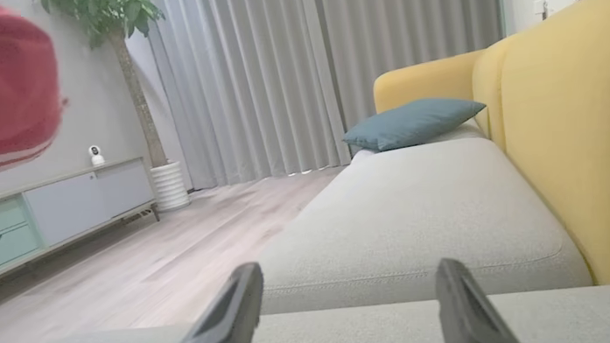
[request] Where along the depth axis is the surface at (x=116, y=305), counting from the camera? In metres, please. No need to be exact.
[reply] The depth of the surface at (x=116, y=305) is 1.8 m.
[request] For this image, determine the depth of the surface at (x=212, y=237). In metres, please. No need to be exact.
[reply] Relative to the camera, the surface at (x=212, y=237) sits at a depth of 2.5 m.
[request] What's the distance from my viewpoint to the surface at (x=333, y=165)? In metres, please. No need to be exact.
[reply] The surface at (x=333, y=165) has a depth from the camera of 4.0 m.
[request] Report the depth value at the surface at (x=265, y=59). In metres, please. No need to be exact.
[reply] The camera's distance to the surface at (x=265, y=59) comes out to 4.0 m.
